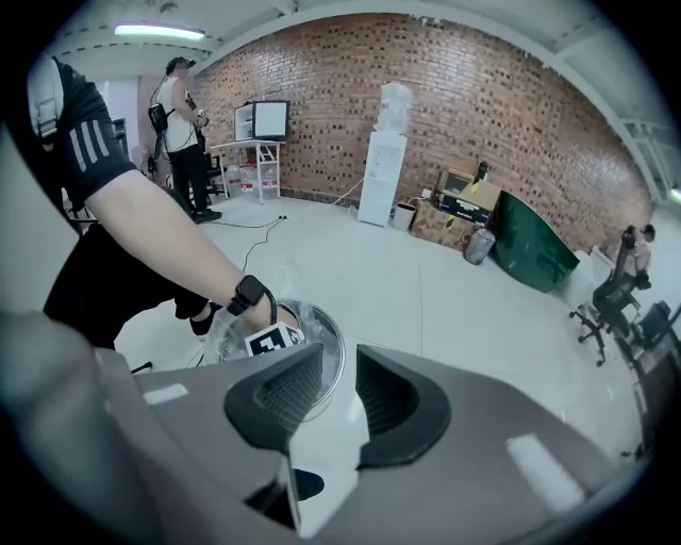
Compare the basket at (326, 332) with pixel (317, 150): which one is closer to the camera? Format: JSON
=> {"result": "basket at (326, 332)"}
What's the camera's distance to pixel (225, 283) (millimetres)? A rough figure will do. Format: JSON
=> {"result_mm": 209}
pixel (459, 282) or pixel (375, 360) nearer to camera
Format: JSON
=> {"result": "pixel (375, 360)"}
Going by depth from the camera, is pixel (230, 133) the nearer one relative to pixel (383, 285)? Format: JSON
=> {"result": false}
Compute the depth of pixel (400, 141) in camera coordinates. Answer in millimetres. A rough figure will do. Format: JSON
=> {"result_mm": 1051}
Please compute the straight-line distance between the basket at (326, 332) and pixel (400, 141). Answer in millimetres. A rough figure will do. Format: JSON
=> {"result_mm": 1458}
